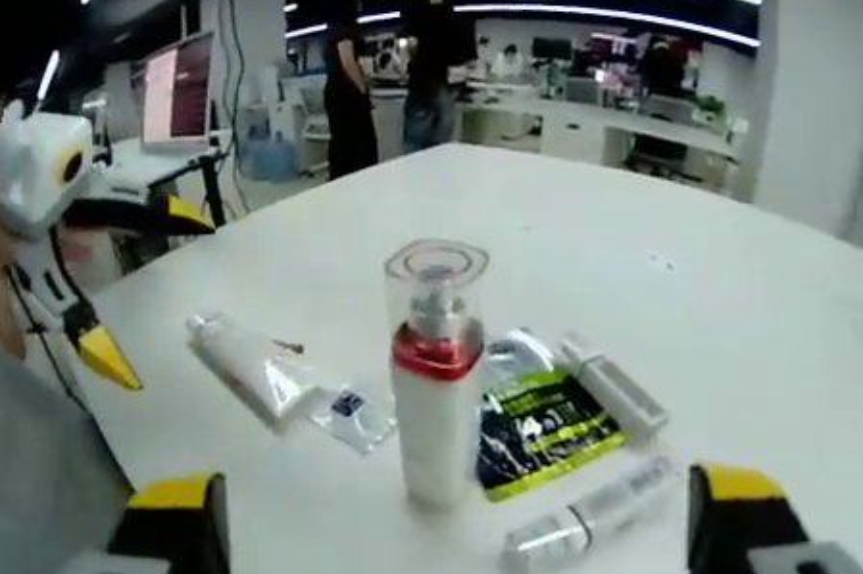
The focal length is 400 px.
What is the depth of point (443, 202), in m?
0.717
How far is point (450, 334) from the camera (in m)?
0.172
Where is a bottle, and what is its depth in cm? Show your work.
Location: (437, 334)
Opposite edges: (393, 376), (479, 376)
Size in pixels = 479 - 393 = 86 px
True size ≈ 3.9 cm
Depth = focal length × true size / size in pixels = 400 × 3.9 / 86 = 18.1 cm
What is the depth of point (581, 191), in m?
0.812
